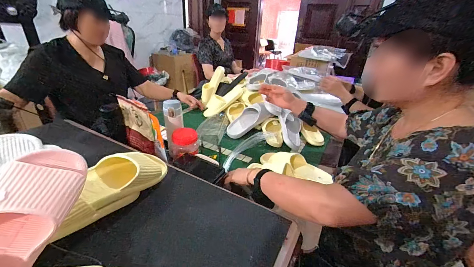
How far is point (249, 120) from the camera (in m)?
1.02
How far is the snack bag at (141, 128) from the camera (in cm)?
72.4
